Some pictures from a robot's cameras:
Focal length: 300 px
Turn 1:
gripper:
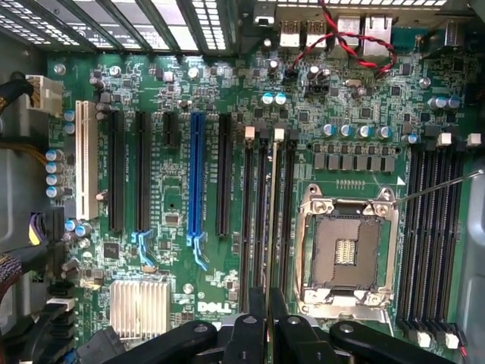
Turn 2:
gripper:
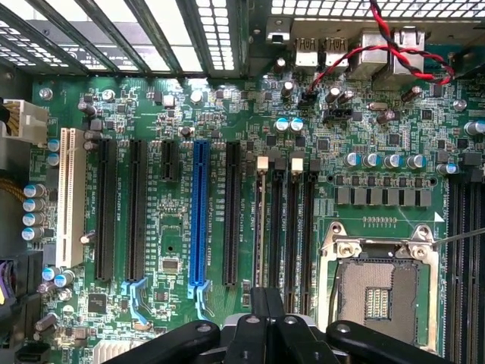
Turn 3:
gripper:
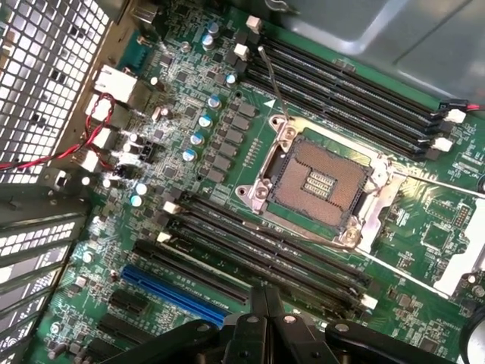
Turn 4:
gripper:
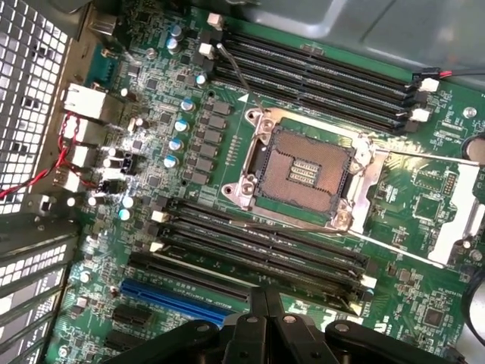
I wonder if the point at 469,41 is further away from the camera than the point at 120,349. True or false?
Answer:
False.
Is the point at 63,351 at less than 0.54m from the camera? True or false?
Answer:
True.
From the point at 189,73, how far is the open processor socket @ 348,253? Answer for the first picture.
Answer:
0.182m.
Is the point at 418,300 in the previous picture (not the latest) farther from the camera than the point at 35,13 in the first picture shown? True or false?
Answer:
True.
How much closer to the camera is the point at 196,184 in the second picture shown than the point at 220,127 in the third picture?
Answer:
0.031m.
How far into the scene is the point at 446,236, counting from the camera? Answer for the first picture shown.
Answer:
0.225m.
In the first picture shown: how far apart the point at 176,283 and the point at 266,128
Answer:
0.138m.
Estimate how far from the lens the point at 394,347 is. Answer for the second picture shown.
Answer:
0.083m.
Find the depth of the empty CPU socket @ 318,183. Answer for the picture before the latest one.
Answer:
0.213m.
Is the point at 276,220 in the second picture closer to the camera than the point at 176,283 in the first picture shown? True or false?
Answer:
True.
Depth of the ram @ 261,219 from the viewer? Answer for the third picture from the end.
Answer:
0.189m.
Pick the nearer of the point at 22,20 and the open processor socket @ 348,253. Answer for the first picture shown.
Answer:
The point at 22,20.
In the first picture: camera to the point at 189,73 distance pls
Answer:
0.220m.
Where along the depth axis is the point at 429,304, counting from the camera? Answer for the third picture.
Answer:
0.211m.
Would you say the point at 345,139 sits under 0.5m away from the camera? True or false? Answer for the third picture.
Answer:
True.
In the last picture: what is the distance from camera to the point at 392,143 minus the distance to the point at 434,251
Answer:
0.043m.
